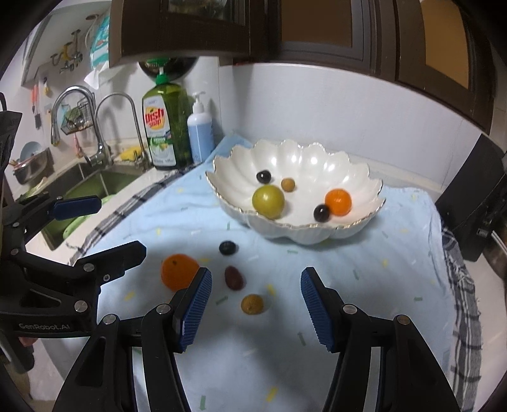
The span of the small brown round fruit at (252, 304) from edge to edge is 2.3 centimetres.
From where the picture was taken, the small orange fruit at (338, 201) is about 28.0 centimetres away.
The distance separating the small orange fruit at (338, 201) and the green fruit at (268, 201) is roughly 11.0 centimetres.
